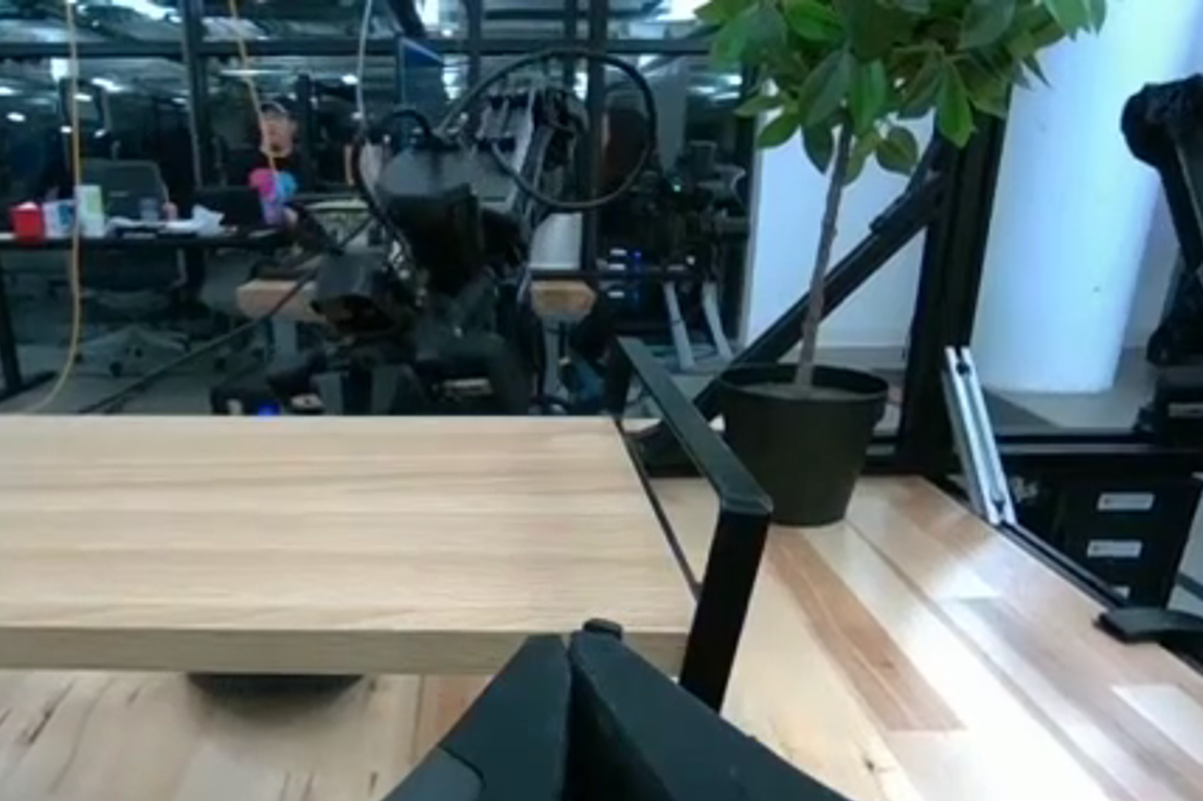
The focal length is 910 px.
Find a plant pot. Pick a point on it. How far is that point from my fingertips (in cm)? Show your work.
Where the fingertips would meet: at (575, 674), depth ≈ 11.0 cm
Plant pot: at (799, 431), depth ≈ 62.0 cm
Ahead = object depth − fingertip depth = 62.0 − 11.0 = 51.0 cm
Right of the fingertips ≈ 20.0 cm
Down from the fingertips ≈ -7.6 cm
Straight-line distance = √(ahead² + right² + down²) = √(51.0² + 20.0² + (-7.6)²) = 55.3 cm
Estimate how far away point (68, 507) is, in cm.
26.5
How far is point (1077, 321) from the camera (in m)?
3.090
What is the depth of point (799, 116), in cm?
52.9
